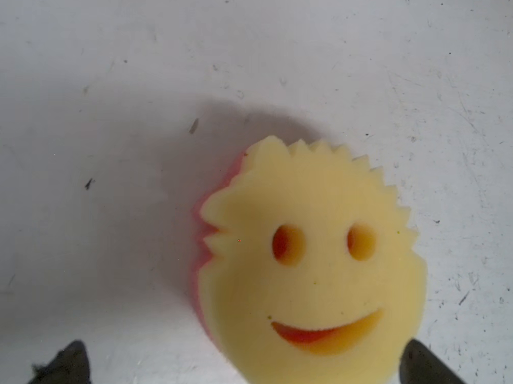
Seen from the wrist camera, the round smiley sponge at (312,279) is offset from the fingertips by 0.029 m to the right.
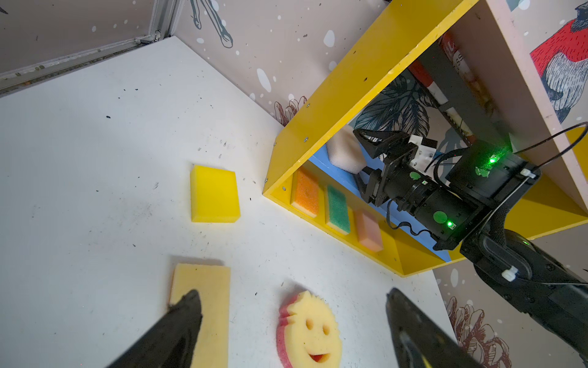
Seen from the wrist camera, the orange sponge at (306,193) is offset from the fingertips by 0.037 m to the right.
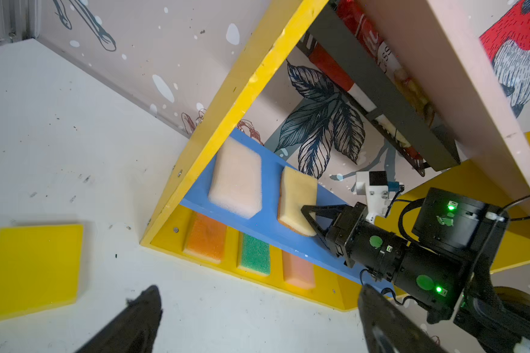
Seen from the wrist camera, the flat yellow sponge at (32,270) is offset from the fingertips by 0.249 m to the left.
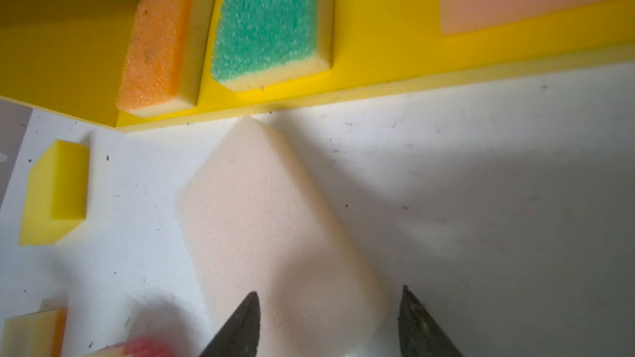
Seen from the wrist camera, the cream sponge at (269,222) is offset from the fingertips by 0.026 m to the left.
